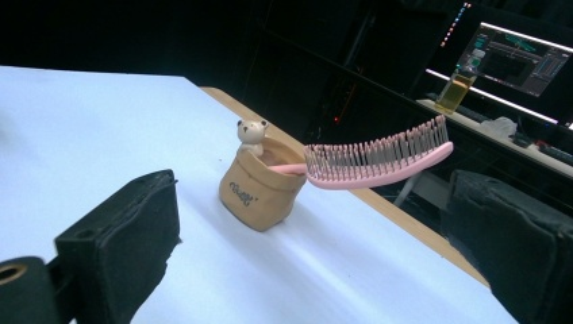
the point at (350, 139) distance from viewpoint (cm) ... 194.1
viewer distance to the point at (553, 110) (cm) ... 123.7
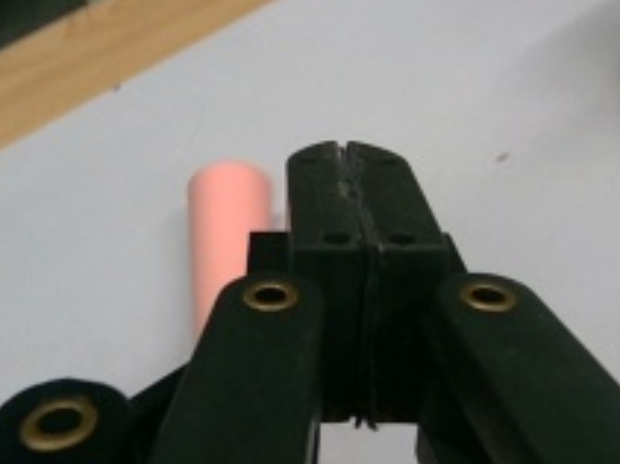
the point at (283, 113) distance from viewpoint (cm) ... 27.4
viewer distance to the point at (439, 104) (cm) ... 26.6
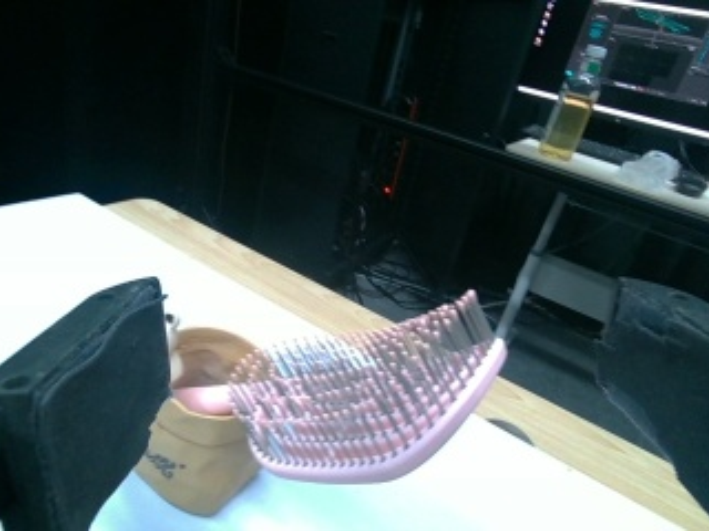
the point at (419, 129) distance from viewpoint (cm) ... 107.1
viewer distance to the point at (182, 248) (cm) ... 55.4
